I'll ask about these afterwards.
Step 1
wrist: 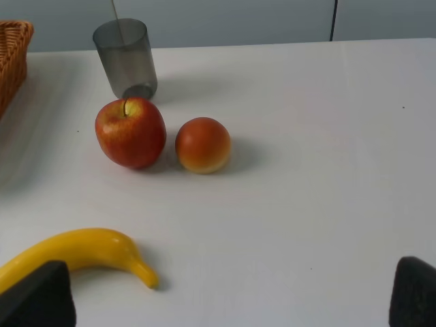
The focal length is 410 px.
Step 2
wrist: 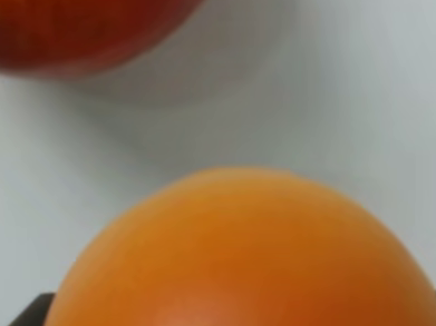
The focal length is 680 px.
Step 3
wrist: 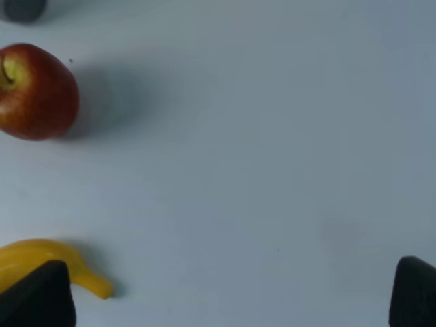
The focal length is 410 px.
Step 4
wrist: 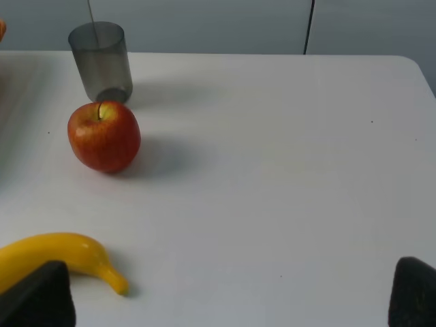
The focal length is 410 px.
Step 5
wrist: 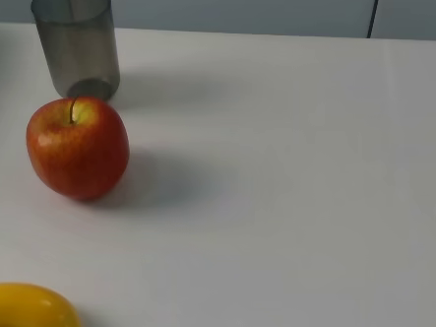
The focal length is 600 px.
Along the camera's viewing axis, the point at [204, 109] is fifty-seven centimetres out.
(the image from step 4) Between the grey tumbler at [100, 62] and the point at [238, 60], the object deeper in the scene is the point at [238, 60].
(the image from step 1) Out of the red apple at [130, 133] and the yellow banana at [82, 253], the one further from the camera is the red apple.
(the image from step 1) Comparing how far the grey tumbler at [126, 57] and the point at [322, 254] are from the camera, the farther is the grey tumbler at [126, 57].
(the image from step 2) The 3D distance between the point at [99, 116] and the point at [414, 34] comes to nine centimetres.
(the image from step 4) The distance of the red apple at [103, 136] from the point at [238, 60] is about twenty-eight centimetres.
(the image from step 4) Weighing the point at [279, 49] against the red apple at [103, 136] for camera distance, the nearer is the red apple at [103, 136].
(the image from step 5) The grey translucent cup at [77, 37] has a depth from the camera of fifty-three centimetres.
